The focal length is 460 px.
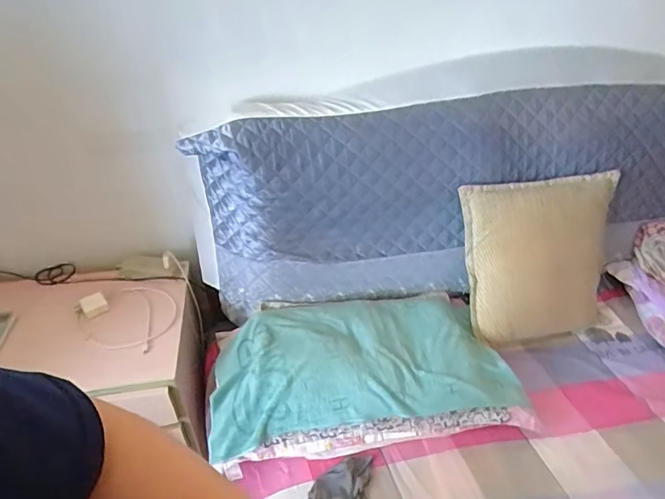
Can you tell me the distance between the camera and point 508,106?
1161 mm

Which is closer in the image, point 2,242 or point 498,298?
point 498,298

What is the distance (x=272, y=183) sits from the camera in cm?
99.6

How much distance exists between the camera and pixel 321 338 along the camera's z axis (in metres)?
1.026

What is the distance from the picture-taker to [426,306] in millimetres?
1174

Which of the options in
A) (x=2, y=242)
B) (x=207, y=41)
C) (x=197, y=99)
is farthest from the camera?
(x=2, y=242)

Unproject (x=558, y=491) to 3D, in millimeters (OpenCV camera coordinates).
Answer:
(442, 474, 907)

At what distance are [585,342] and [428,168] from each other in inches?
24.72

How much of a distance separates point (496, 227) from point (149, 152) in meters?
0.824

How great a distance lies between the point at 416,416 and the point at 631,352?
0.640 metres

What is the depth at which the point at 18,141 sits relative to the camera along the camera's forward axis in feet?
3.737

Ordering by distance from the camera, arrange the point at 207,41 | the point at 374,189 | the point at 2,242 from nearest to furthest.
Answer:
the point at 207,41 < the point at 374,189 < the point at 2,242

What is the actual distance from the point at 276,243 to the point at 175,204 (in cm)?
29.8

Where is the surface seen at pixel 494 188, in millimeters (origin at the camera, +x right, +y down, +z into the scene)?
(390, -147, 1116)

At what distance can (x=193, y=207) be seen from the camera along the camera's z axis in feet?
3.862

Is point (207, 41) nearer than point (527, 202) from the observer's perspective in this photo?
Yes

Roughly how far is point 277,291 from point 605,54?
115.4 cm

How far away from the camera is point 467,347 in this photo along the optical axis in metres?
1.077

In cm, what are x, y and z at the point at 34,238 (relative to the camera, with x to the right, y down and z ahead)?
(-90.8, -3.3, 141.3)

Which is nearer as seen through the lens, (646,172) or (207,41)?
(207,41)

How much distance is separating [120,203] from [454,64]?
96.8 cm

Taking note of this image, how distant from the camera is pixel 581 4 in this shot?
121.4cm

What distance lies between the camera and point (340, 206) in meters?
1.113
